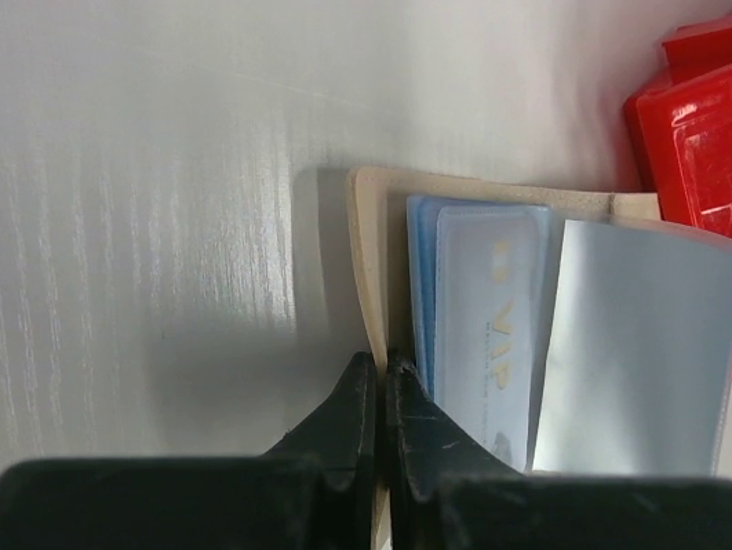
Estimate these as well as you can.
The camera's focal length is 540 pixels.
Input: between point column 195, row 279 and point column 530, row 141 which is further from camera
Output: point column 530, row 141
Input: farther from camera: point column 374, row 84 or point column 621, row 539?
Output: point column 374, row 84
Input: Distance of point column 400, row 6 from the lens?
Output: ~6 inches
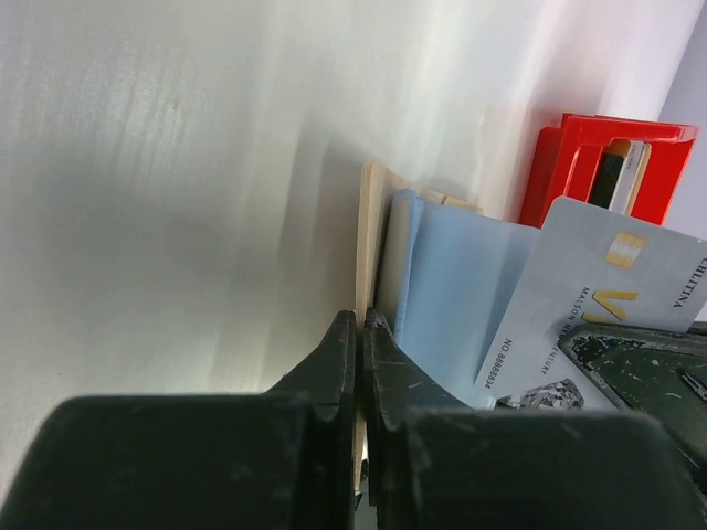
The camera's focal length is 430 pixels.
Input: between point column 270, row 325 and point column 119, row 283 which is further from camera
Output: point column 270, row 325
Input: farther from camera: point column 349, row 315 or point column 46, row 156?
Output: point column 349, row 315
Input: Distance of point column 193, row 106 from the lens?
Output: ~4 inches
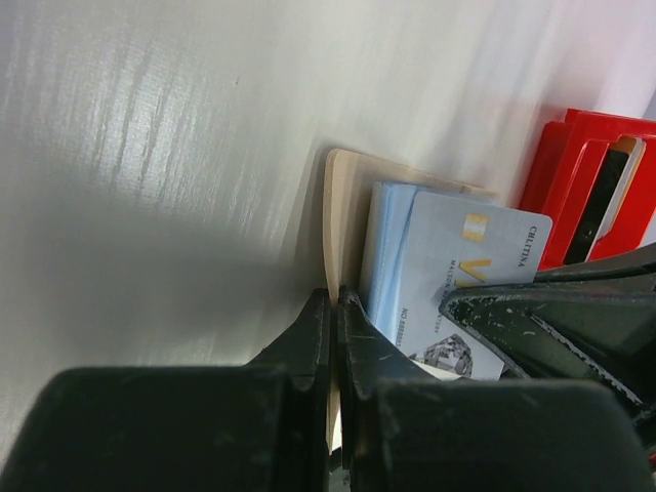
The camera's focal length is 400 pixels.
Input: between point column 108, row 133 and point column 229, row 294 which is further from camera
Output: point column 229, row 294
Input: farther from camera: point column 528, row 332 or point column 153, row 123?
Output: point column 528, row 332
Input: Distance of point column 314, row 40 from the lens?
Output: ~4 inches
